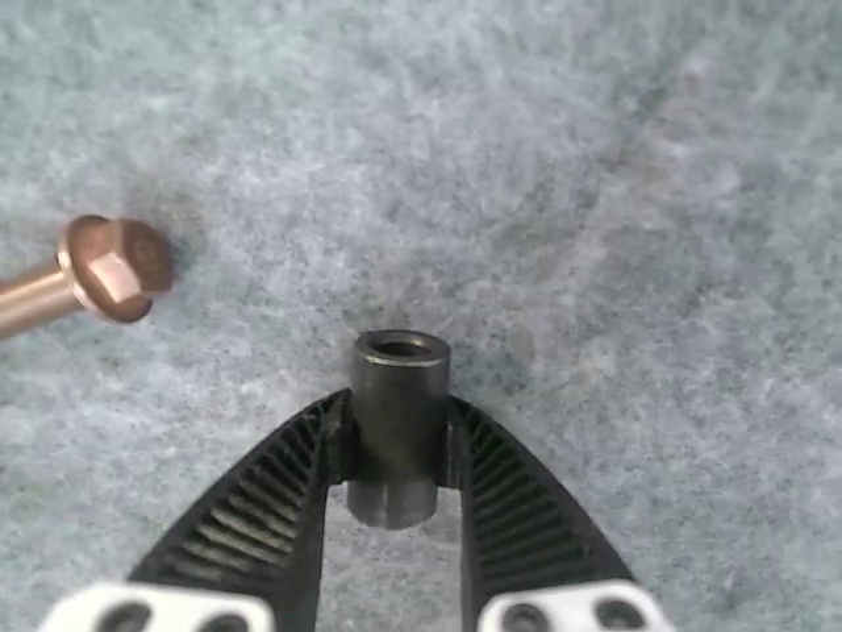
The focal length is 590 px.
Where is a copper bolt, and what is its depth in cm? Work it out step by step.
Position in the image: (112, 263)
Endpoints: (76, 218), (87, 310)
Size in the image = √((87 - 76)² + (310 - 218)²) = 93 px
Physical size ≈ 1.6 cm
Distance from the camera = focal length · physical size / size in the image = 590 · 1.6 / 93 = 10.2 cm
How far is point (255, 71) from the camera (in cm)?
10.6
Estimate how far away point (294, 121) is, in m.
0.109
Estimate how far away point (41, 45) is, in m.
0.105
